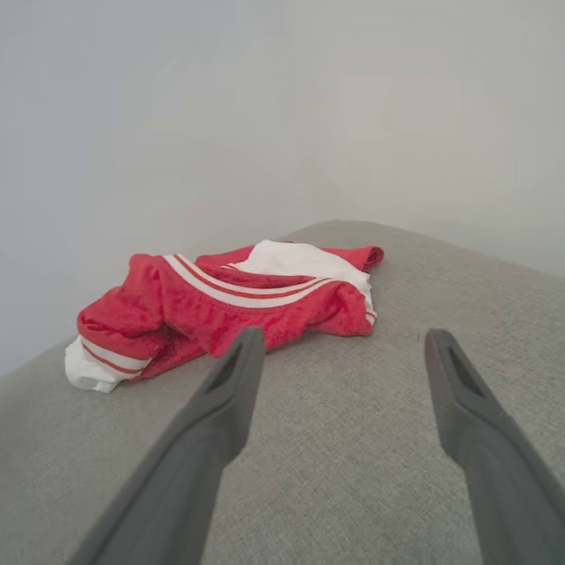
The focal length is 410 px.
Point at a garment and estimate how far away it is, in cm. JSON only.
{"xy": [209, 302], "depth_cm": 30.6}
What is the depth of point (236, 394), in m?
0.085
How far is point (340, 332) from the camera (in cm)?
30.7
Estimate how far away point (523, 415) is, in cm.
22.6
